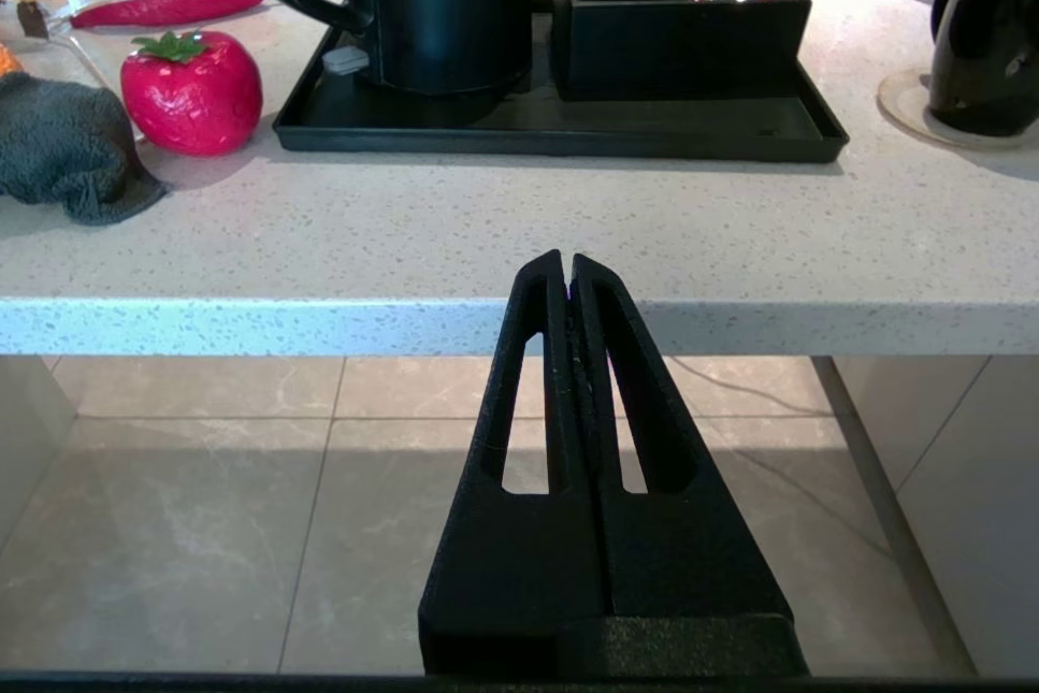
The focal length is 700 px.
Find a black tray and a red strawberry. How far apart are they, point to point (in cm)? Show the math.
Black tray: at (770, 121), depth ≈ 48.2 cm
Red strawberry: at (188, 76), depth ≈ 39.5 cm
Offset across the image ≈ 36.2 cm
Depth offset = 48.2 - 39.5 = 8.7 cm
Total distance = √(offset across the image² + depth offset²) = √(36.2² + 8.7²) = 37.2 cm
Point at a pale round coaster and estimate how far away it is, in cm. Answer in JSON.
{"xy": [905, 89], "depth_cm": 51.5}
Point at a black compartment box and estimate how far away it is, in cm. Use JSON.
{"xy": [647, 44], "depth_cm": 49.3}
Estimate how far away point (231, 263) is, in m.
0.365
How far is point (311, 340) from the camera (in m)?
0.357
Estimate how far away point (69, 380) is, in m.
1.537
